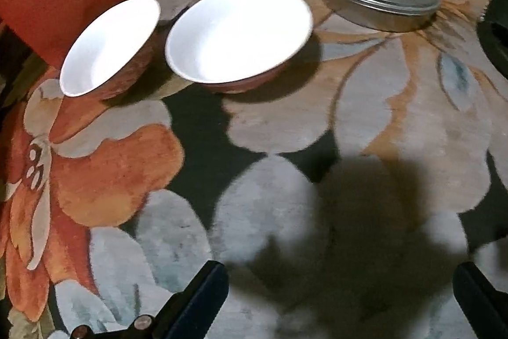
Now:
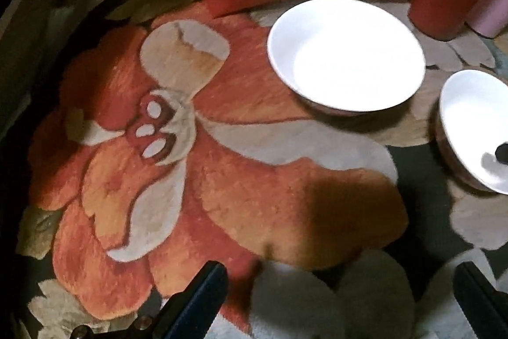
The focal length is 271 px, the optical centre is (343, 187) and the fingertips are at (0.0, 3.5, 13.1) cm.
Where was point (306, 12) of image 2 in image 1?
[88, 36]
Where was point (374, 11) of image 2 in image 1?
[129, 4]
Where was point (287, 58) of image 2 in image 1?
[83, 75]
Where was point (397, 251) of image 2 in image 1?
[178, 185]
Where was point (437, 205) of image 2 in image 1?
[213, 127]
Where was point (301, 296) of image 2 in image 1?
[116, 250]
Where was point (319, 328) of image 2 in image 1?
[134, 276]
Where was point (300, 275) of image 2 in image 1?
[111, 232]
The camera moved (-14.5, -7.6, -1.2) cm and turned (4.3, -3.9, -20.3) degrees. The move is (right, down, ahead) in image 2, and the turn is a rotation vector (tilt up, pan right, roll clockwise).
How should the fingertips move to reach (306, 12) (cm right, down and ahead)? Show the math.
In image 1: (88, 36)
Lens distortion: too large to triangulate
Estimated depth ≈ 17.9 cm
Right of the camera ≈ -2.9 cm
Down from the camera ≈ -13.6 cm
Offset = (right, down, depth) − fingertips = (-2.9, -13.6, 17.9) − (0.0, 3.5, 13.1) = (-2.9, -17.1, 4.8) cm
If I closed now, would that point be between the fingertips? no
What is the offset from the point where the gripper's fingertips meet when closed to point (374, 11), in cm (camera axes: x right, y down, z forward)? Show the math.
In image 1: (129, 4)
Lens distortion: too large to triangulate
Estimated depth ≈ 18.8 cm
Right of the camera ≈ 2.5 cm
Down from the camera ≈ -14.4 cm
Offset = (right, down, depth) − fingertips = (2.5, -14.4, 18.8) − (0.0, 3.5, 13.1) = (2.5, -17.9, 5.7) cm
If I closed now, would that point be between the fingertips? no
